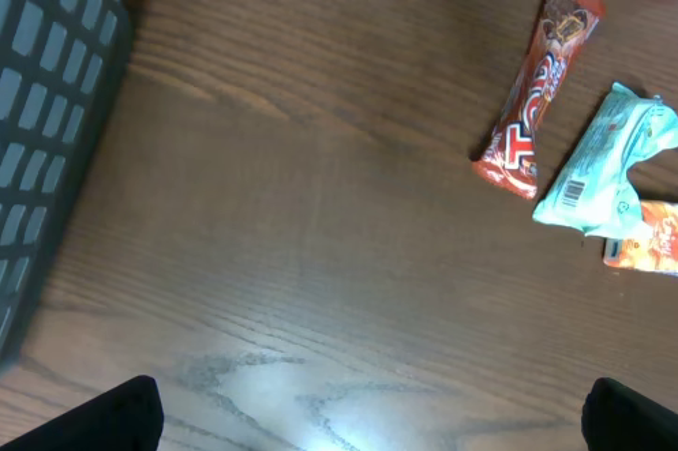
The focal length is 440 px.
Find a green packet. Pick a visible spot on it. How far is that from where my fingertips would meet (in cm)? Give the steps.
Where the fingertips would meet: pixel (367, 402), depth ≈ 9.5 cm
Green packet: pixel (591, 203), depth ≈ 33.2 cm
Ahead = object depth - fingertip depth = 33.2 - 9.5 = 23.7 cm
Right of the fingertips ≈ 16.6 cm
Down from the fingertips ≈ -6.6 cm
Straight-line distance = √(ahead² + right² + down²) = √(23.7² + 16.6² + (-6.6)²) = 29.7 cm
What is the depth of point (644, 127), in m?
0.316
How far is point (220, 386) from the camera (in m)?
0.356
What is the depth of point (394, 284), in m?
0.360
